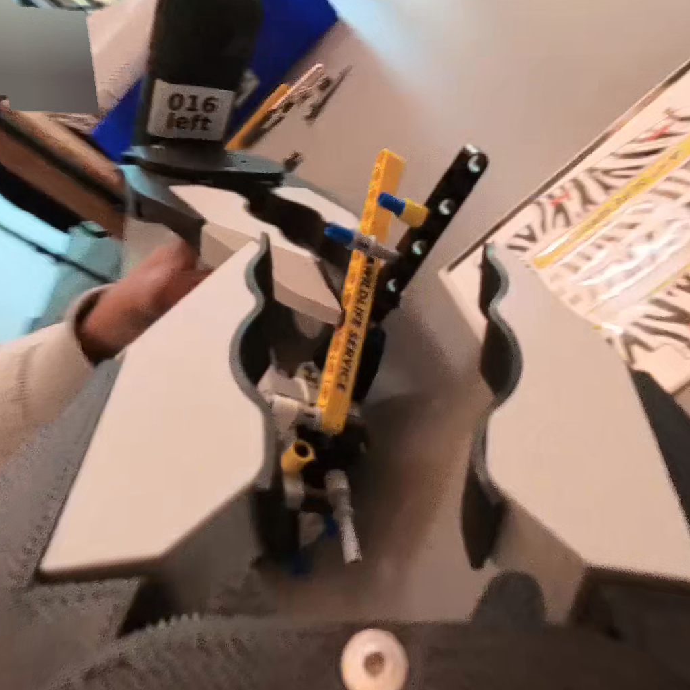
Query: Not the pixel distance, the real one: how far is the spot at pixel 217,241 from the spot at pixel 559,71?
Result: About 18.0 centimetres
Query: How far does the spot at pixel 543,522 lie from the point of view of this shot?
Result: About 6.8 centimetres
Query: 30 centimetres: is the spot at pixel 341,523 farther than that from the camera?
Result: No
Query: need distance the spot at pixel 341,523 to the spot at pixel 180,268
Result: About 15.4 centimetres
